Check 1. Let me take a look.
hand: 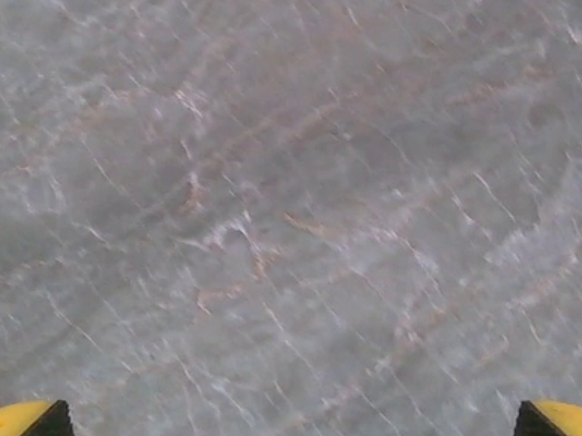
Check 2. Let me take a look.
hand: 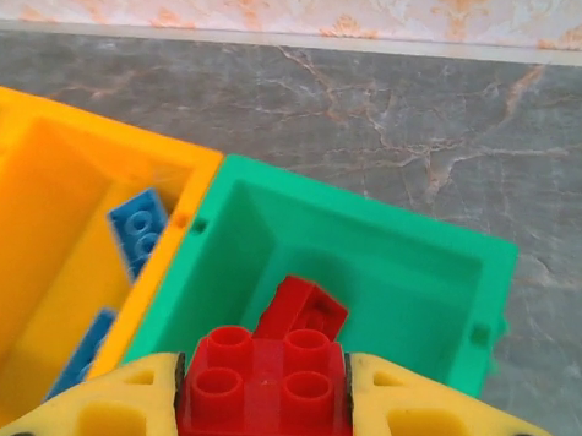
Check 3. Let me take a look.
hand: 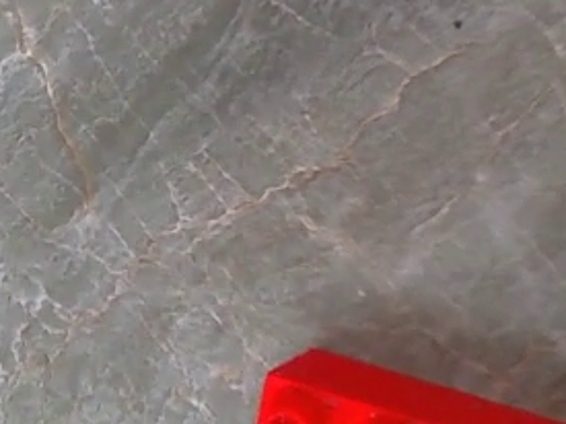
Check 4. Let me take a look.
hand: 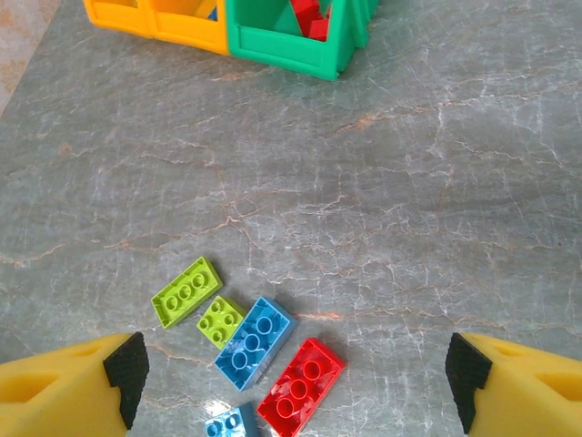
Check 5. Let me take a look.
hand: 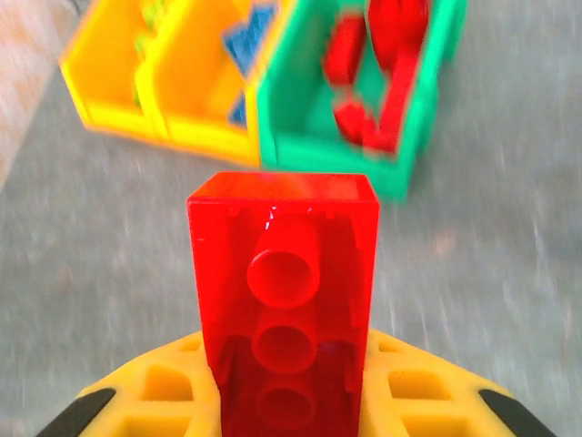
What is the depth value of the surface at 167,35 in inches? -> 12.5
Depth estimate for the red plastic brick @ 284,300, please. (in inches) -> 2.3
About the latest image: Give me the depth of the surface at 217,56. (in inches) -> 14.8
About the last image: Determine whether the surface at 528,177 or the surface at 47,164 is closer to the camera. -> surface at 528,177
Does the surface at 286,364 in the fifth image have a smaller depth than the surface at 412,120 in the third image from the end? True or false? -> true
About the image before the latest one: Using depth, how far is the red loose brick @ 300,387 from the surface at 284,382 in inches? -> 0.5
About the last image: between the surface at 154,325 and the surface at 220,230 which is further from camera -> surface at 154,325
